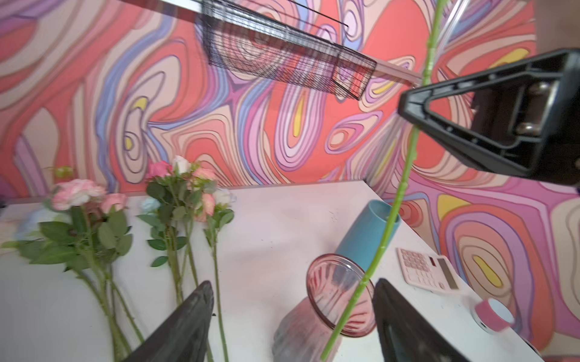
How wide must the gripper open to fit around the calculator?
A) 7.8 cm B) 15.6 cm C) 2.0 cm D) 3.9 cm
B)
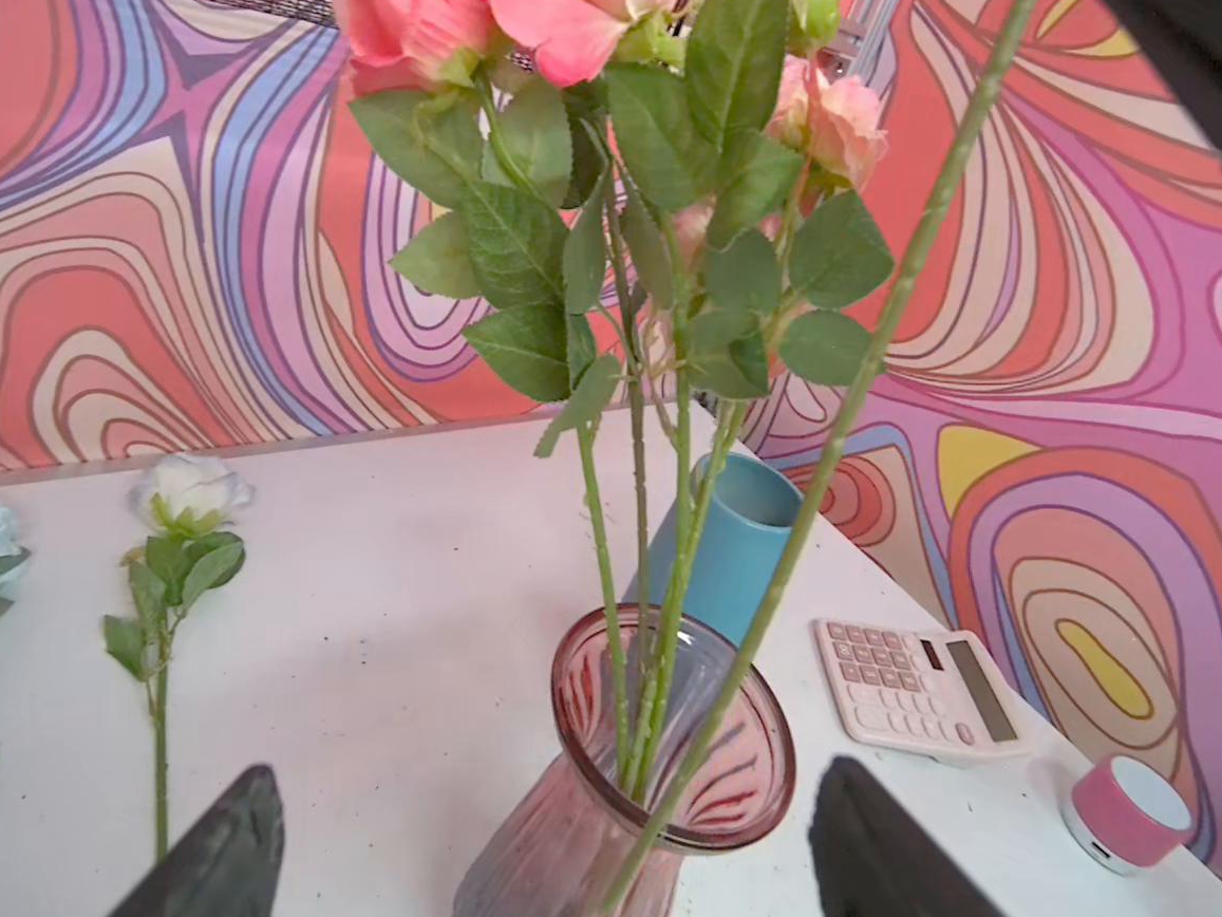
How wide must the gripper open to fit around the pink speaker?
A) 7.8 cm B) 4.8 cm
A)
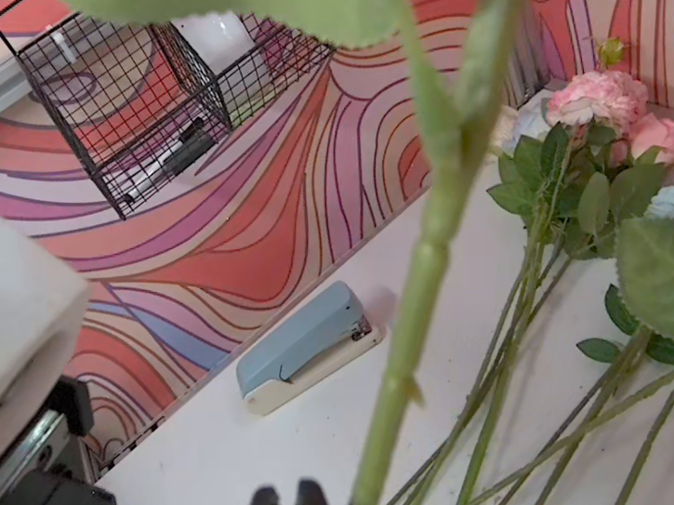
How wide must the gripper open to fit around the stapler?
A) 1.8 cm B) 3.5 cm C) 6.7 cm
C)
